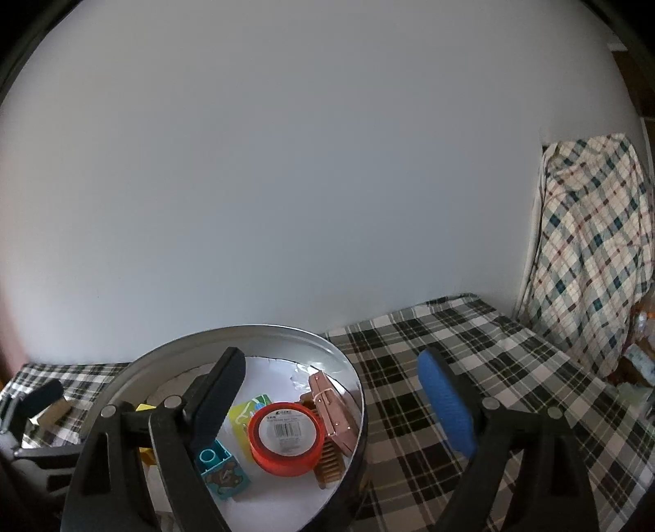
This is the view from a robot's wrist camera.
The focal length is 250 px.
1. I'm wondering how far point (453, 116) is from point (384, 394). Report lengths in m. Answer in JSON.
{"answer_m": 0.41}
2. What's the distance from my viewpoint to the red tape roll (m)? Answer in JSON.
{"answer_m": 0.15}
